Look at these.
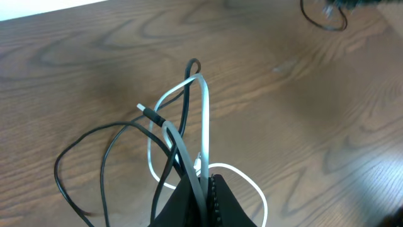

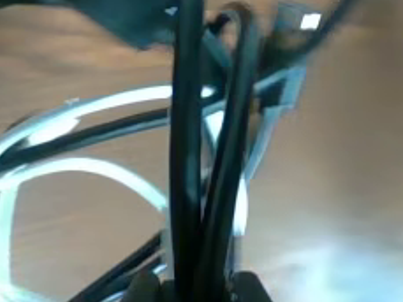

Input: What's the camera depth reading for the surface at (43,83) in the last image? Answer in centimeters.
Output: Approximately 30.1 cm.
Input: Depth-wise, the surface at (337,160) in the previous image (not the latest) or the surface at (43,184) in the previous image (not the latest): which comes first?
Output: The surface at (43,184) in the previous image (not the latest).
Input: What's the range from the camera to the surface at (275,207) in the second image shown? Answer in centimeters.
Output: Approximately 45.8 cm.
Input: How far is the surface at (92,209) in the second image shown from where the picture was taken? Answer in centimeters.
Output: Approximately 33.6 cm.
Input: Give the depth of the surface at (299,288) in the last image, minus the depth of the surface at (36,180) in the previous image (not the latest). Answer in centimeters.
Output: 17.9 cm.
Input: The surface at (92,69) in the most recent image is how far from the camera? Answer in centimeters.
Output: Approximately 32.0 cm.
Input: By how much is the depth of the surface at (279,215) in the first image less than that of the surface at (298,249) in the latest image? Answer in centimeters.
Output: 9.0 cm.
